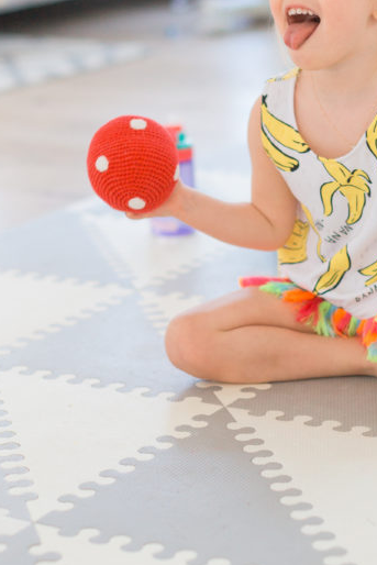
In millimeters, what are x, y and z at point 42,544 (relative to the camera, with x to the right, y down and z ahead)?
(-114, 204, 1051)

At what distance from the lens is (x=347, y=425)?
4.06ft

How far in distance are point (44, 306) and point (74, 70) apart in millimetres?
1700

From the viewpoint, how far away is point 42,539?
3.48 feet

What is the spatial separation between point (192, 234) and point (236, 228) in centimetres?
50

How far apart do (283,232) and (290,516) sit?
411mm

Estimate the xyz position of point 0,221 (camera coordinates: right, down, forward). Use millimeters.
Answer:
(-285, -93, 2003)

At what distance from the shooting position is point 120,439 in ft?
4.05

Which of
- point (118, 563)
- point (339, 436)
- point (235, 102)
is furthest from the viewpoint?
point (235, 102)

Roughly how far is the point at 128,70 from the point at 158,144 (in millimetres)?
1974

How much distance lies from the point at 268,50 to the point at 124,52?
379 mm

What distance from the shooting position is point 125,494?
44.4 inches

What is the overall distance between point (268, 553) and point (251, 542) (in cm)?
2

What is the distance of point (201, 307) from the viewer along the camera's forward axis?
1.38 meters

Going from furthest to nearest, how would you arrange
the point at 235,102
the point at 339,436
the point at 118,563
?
the point at 235,102 → the point at 339,436 → the point at 118,563

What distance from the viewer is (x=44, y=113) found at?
2762 millimetres

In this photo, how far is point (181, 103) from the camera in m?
2.78

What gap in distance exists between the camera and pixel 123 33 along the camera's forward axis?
381 cm

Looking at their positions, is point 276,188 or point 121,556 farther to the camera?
point 276,188

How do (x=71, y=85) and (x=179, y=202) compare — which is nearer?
(x=179, y=202)

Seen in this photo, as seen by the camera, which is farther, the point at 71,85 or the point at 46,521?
the point at 71,85

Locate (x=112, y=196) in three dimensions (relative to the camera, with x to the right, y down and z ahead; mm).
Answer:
(-73, -83, 1265)

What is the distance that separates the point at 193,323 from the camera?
4.44 ft
